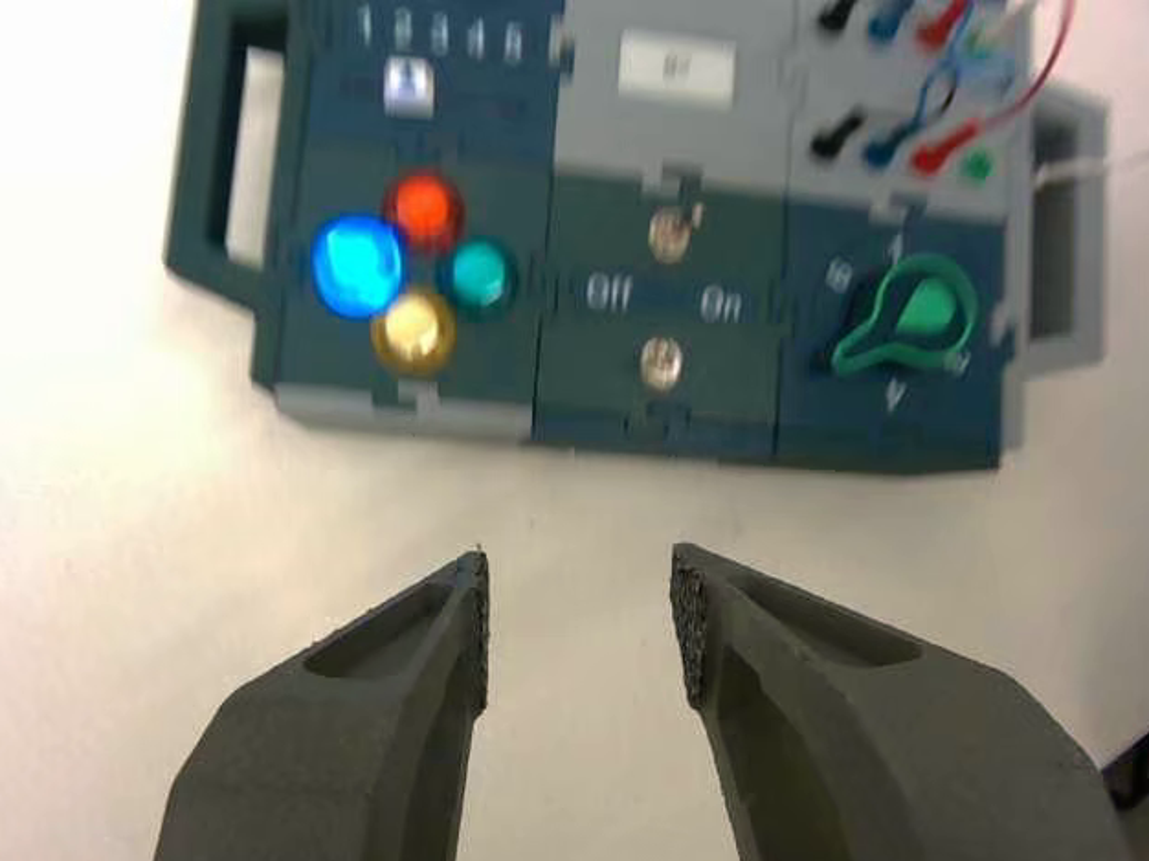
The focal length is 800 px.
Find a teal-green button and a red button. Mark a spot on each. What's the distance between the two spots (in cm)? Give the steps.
Teal-green button: pixel (479, 274), depth ≈ 30.7 cm
Red button: pixel (423, 210), depth ≈ 30.6 cm
Difference across the image ≈ 3.3 cm
Depth difference = 30.7 - 30.6 = 0.1 cm
Straight-line distance = sqrt(difference across the image^2 + depth difference^2) = sqrt(3.3^2 + 0.1^2) = 3.3 cm
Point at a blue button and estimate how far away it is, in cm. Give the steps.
Location: (356, 267)
Edges: (357, 215), (357, 320)
Apparent span = 320 - 215 = 105 px
True span ≈ 4.1 cm
Distance from the camera = focal length * true span / apparent span = 800 * 4.1 / 105 = 31.2 cm
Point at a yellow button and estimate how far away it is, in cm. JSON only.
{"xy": [412, 333], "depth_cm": 30.3}
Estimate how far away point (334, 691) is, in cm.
8.5
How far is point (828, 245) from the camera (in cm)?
33.2
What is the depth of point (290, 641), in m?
0.382
